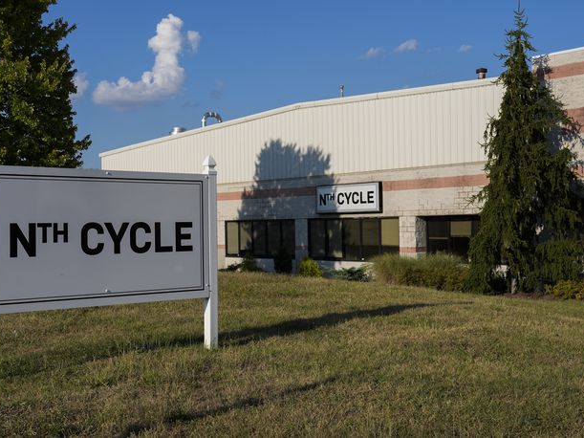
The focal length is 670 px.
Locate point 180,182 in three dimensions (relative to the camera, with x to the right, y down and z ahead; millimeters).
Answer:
(-1362, -448, 8136)

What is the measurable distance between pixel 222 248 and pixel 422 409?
26585 mm

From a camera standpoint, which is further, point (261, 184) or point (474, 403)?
point (261, 184)

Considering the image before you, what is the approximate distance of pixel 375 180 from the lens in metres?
25.0

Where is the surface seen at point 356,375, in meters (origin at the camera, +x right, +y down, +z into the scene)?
(0.62, 1.49, 6.44)

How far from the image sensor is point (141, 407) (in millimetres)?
5354

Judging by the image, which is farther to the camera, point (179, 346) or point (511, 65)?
point (511, 65)

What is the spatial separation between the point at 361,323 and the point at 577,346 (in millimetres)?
2792

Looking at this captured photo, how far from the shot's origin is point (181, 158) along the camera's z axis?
34.2 m

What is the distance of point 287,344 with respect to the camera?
26.2 feet

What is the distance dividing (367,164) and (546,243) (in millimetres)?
7945

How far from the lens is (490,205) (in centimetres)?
1964

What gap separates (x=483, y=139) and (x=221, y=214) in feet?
44.6

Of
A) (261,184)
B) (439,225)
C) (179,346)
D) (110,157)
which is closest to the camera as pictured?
(179,346)

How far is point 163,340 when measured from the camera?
8.38 metres

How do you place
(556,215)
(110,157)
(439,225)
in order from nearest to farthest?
(556,215) → (439,225) → (110,157)

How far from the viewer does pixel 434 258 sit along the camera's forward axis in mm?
21617

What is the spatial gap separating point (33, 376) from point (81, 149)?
18.3 m

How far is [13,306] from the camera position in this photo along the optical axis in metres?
6.82

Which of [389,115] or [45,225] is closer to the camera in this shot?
[45,225]

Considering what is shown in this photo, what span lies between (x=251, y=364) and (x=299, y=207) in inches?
825

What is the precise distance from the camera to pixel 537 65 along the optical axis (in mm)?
20691

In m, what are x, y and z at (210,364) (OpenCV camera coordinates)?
(-0.85, 1.52, 6.97)
